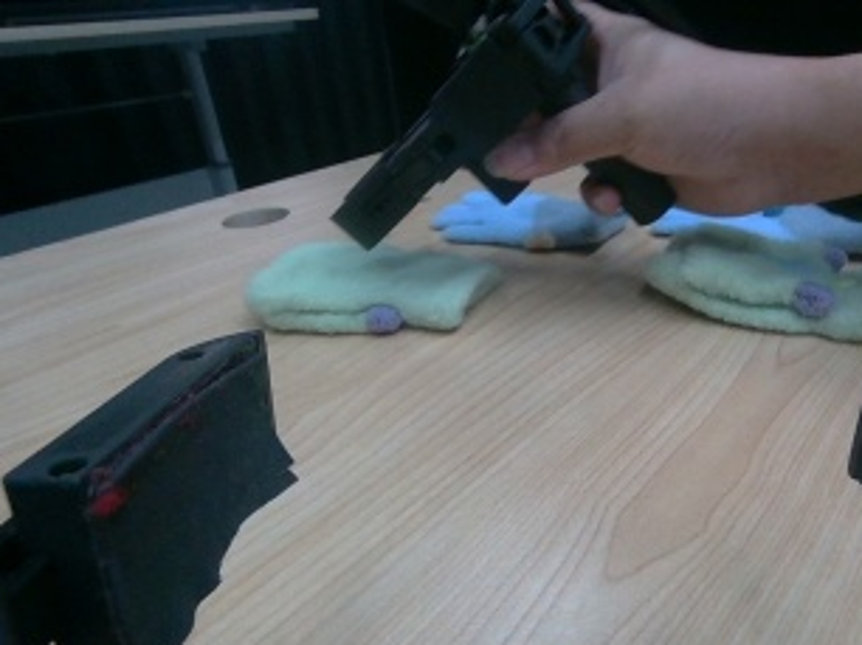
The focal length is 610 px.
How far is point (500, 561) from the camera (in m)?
0.167
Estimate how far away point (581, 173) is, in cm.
52.2
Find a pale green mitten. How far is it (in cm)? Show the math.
Location: (333, 288)
Edge pixels: (249, 284), (486, 293)
Span in pixels = sqrt((486 - 249)^2 + (293 - 284)^2) = 237 px
Actual span: about 11.3 cm
Depth = focal length * actual span / span in pixels = 610 * 11.3 / 237 = 29.1 cm
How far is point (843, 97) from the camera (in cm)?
22.0
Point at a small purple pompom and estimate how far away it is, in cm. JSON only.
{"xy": [384, 319], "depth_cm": 28.0}
